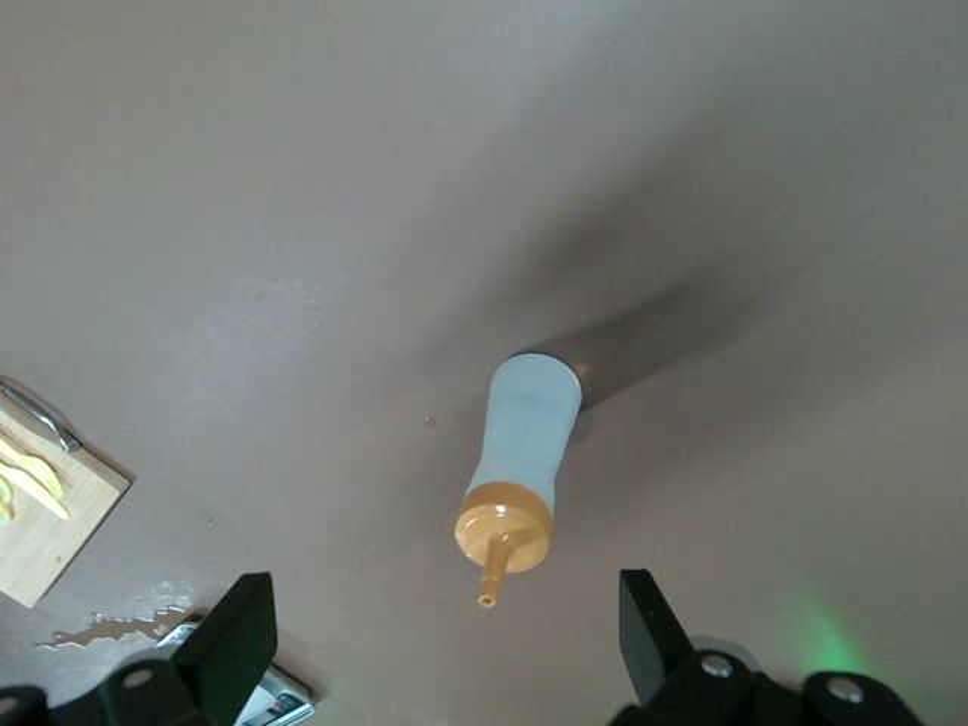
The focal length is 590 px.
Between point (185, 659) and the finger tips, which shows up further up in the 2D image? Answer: The finger tips
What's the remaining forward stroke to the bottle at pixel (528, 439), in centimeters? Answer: 20.5 cm
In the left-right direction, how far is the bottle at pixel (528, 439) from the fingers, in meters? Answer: Right: 0.038 m
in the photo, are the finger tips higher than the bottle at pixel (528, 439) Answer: No
